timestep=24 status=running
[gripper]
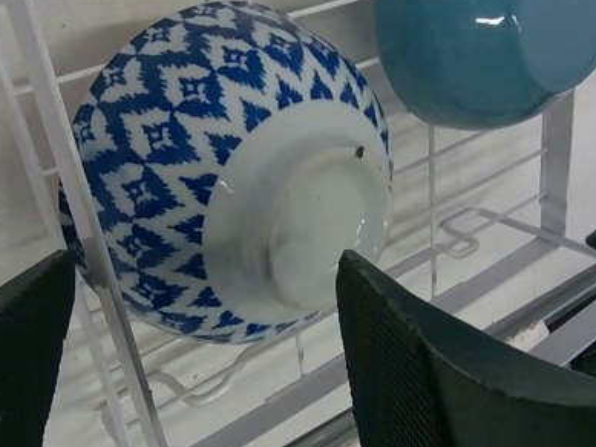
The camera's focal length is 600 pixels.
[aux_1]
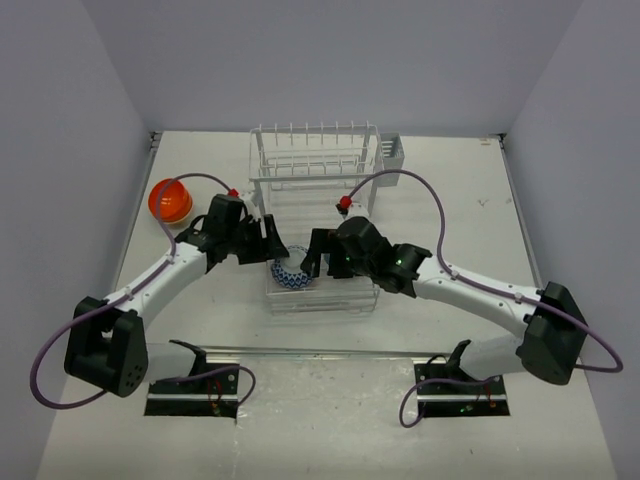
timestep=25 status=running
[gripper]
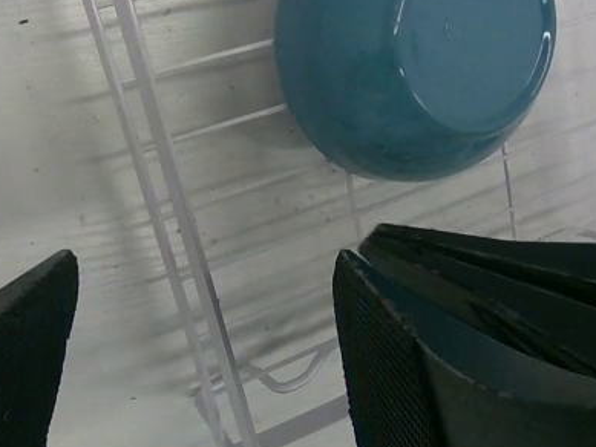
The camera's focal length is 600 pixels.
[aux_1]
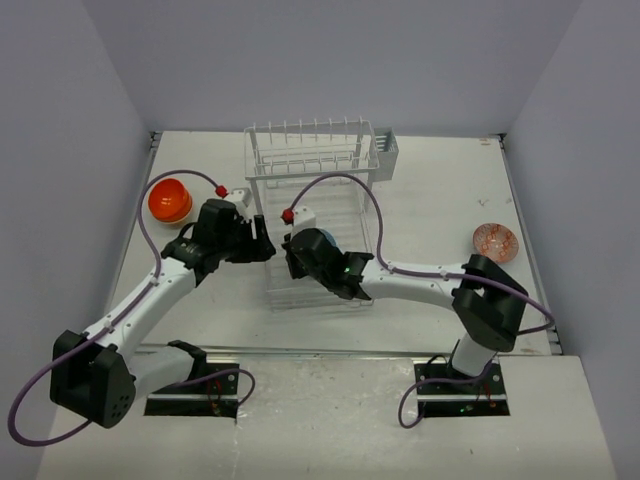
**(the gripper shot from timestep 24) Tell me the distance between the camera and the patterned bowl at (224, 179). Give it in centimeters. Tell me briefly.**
Estimated at 15.1 cm.

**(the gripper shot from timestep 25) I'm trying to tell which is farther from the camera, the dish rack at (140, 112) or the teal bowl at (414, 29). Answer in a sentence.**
The dish rack is further.

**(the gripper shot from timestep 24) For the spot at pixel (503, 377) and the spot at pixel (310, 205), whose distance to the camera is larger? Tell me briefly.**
Probably the spot at pixel (310, 205).

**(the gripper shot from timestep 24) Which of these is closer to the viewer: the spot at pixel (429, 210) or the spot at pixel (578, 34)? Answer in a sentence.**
The spot at pixel (578, 34) is nearer the lens.

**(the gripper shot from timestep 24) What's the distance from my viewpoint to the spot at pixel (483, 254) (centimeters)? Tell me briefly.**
Close to 41.3 cm.

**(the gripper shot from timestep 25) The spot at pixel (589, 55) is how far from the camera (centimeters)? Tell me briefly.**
36.6 cm.

